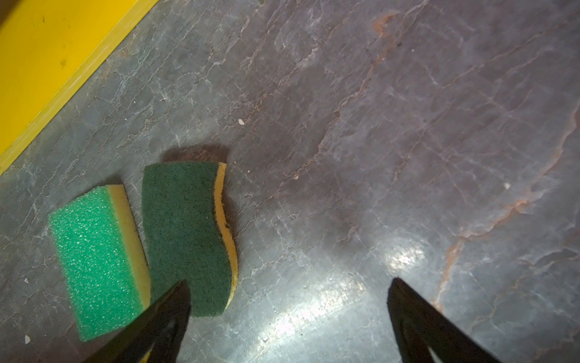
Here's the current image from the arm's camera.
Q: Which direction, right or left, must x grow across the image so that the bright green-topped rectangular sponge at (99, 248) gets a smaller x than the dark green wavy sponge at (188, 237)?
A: right
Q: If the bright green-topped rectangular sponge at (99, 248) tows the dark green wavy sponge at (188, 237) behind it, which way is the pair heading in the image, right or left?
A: left
